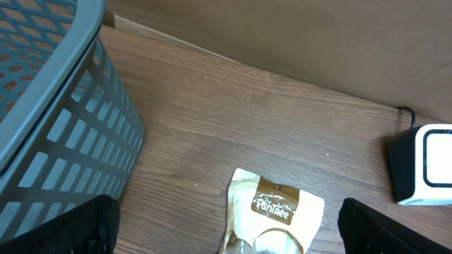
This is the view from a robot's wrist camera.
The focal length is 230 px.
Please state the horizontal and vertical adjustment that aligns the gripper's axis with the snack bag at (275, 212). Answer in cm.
7.7 to the right, 20.3 down
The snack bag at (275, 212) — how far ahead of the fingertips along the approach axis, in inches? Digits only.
7.6
